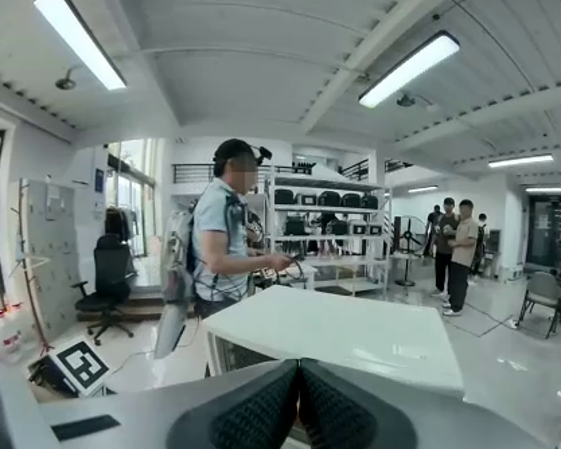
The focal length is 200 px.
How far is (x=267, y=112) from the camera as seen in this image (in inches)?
117.28

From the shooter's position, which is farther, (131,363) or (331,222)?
(331,222)

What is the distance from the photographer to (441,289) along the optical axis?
112.73 inches

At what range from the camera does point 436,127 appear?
2691 mm

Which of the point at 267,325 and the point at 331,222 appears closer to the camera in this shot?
the point at 267,325

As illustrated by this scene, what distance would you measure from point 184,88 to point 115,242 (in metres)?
2.029

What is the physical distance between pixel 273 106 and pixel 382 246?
2970 mm

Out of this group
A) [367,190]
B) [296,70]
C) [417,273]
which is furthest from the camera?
[417,273]

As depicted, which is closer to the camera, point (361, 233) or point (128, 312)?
point (128, 312)

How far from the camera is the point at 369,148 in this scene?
357.4 centimetres

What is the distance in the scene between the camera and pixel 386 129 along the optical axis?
3206 millimetres

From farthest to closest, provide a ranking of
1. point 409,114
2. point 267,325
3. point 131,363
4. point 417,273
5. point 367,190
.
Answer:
point 417,273 > point 367,190 > point 409,114 > point 131,363 > point 267,325

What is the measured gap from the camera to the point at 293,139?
330.5 centimetres

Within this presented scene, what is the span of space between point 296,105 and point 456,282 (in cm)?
351.8

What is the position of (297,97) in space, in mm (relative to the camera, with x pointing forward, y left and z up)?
(2577, -205, 1730)

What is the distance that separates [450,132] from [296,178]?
100.85 inches

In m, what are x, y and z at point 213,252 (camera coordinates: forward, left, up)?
(0.837, 0.285, -0.112)

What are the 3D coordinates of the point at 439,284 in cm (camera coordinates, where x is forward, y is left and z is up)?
(288.2, -284.4, -100.0)

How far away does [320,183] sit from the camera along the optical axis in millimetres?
3079

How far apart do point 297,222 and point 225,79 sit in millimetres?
2027

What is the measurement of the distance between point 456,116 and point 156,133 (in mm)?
4493

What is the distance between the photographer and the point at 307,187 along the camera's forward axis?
10.865 feet

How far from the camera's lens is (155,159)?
20.502 feet
